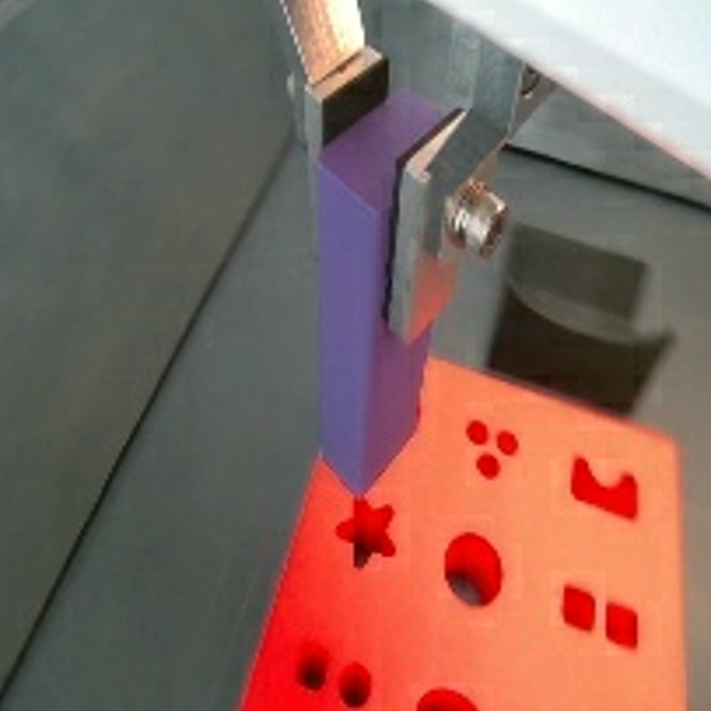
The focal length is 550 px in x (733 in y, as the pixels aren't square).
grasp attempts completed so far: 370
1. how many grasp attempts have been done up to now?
370 grasp attempts
2. Could you check if the slim violet rectangular bar at (369, 313) is closer to the camera than 17 centimeters? (Y/N)
Y
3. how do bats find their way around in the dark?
many bats use echolocation, making sounds and listening for the echoes.
4. Between pixel (684, 285) and the slim violet rectangular bar at (369, 313), how far is it in cm? Tell me briefly.
Approximately 48.9 centimeters.
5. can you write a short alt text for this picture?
a metal gripper holds a purple block over a red board with shaped holes.
6. How far is pixel (120, 415) from where the picture was taken in cm? Answer in a sentence.
It's 40.6 centimeters away.
7. Say the depth of pixel (604, 225). Measure in cm. Tell me briefly.
Maybe 55.4 centimeters.
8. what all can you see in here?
there's a purple bar, metal gripper fingers with a bolt, a red board with cutouts, a dark curved block and a grey surface.
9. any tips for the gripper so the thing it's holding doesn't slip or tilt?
grip it firmly and keep it upright
